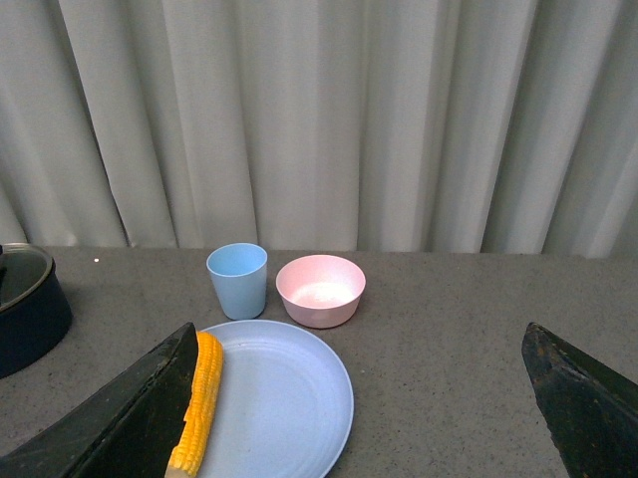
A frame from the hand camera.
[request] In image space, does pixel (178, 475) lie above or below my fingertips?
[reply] below
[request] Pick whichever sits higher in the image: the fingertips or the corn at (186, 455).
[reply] the fingertips
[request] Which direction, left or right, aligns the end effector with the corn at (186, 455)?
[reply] left
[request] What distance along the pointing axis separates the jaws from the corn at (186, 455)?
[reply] 12.2 cm
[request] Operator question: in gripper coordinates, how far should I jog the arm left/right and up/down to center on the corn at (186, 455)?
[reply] left by 12.0 cm / down by 25.2 cm
